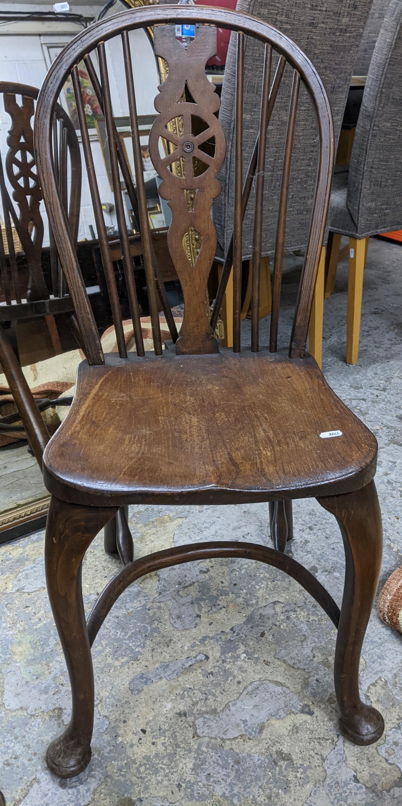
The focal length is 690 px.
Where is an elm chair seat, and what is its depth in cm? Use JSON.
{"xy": [201, 442], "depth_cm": 83.9}
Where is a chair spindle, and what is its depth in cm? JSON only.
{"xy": [141, 197], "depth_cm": 101.3}
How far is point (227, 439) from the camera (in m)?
0.841
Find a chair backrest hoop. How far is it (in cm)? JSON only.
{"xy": [177, 18], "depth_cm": 94.1}
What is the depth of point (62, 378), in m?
1.513
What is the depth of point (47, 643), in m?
1.106
